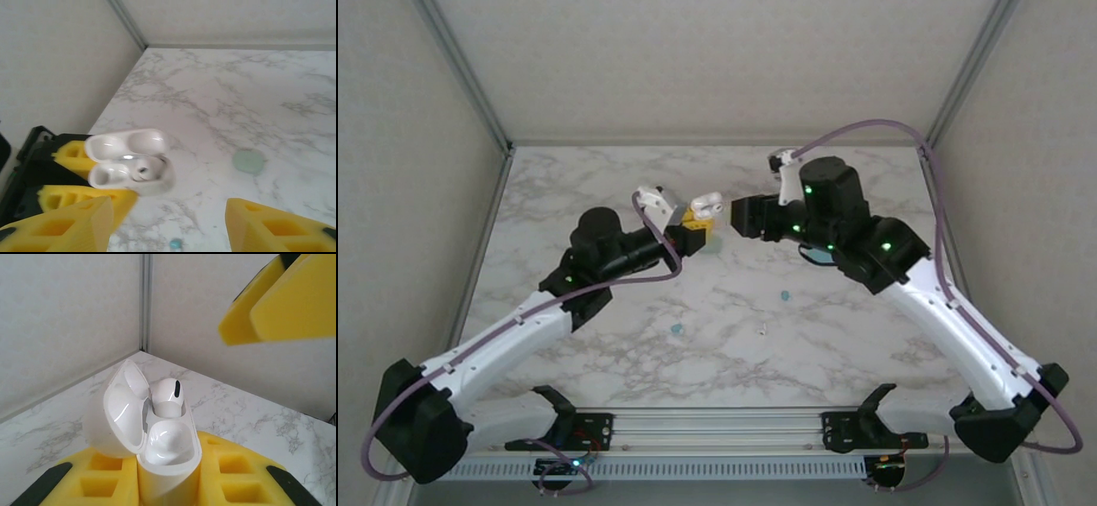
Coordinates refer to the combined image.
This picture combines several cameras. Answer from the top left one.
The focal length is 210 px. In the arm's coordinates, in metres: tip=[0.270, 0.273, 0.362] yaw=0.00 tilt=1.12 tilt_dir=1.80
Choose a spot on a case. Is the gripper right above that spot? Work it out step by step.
Case: at (132, 163)
Where the gripper would land: (256, 251)
Error right in the picture ≈ -0.040 m
Error up in the picture ≈ 0.037 m
Picture right, in the arm's axes = (cos(yaw), sin(yaw)) = (cos(0.00), sin(0.00)) = (1.000, 0.000)
Picture up, in the arm's axes = (-sin(yaw), cos(yaw)) = (0.000, 1.000)
Move = error right · picture right + error up · picture up = -0.040 · (1.000, 0.000) + 0.037 · (0.000, 1.000) = (-0.040, 0.037) m
New position = tip + move = (0.270, 0.273) + (-0.040, 0.037) = (0.230, 0.310) m
Length of the move = √((-0.040)² + 0.037²) = 0.054 m
Lined up (within 0.02 m)? 0.054 ≥ 0.02, so no
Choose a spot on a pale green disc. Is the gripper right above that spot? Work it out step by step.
Pale green disc: at (248, 161)
Where the gripper would land: (256, 251)
Error right in the picture ≈ 0.021 m (measured in the arm's xy plane; from this camera angle, the point appears left of the landing spot)
Error up in the picture ≈ 0.164 m
Picture right, in the arm's axes = (cos(yaw), sin(yaw)) = (cos(0.00), sin(0.00)) = (1.000, 0.000)
Picture up, in the arm's axes = (-sin(yaw), cos(yaw)) = (0.000, 1.000)
Move = error right · picture right + error up · picture up = 0.021 · (1.000, 0.000) + 0.164 · (0.000, 1.000) = (0.021, 0.164) m
New position = tip + move = (0.270, 0.273) + (0.021, 0.164) = (0.291, 0.437) m
Length of the move = √(0.021² + 0.164²) = 0.165 m
Lined up (within 0.02 m)? 0.165 ≥ 0.02, so no
